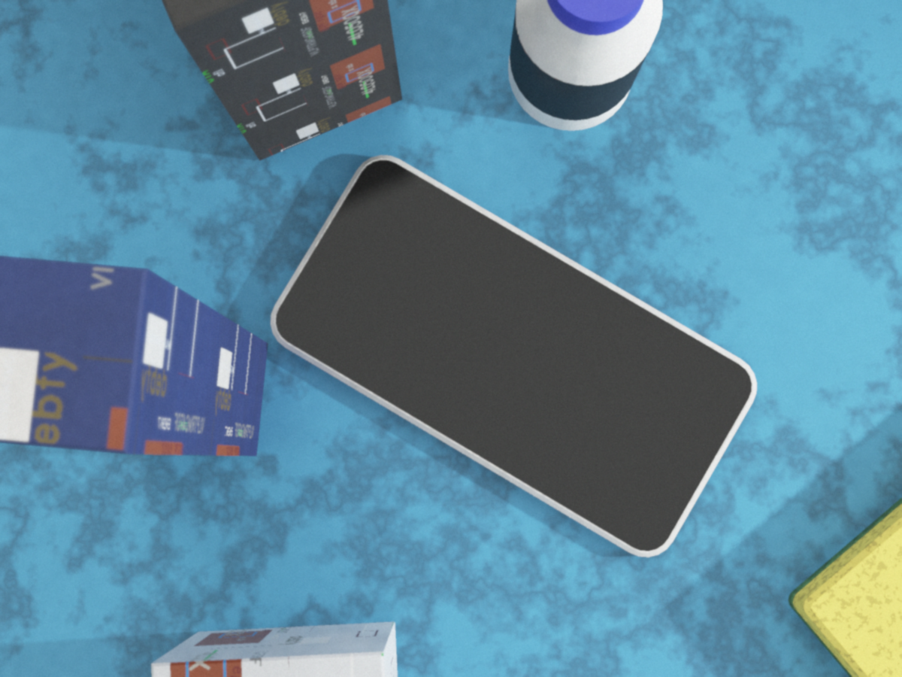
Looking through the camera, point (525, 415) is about 479 mm away.
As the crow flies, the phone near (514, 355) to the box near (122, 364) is 207 mm.
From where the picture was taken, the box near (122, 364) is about 295 mm away.
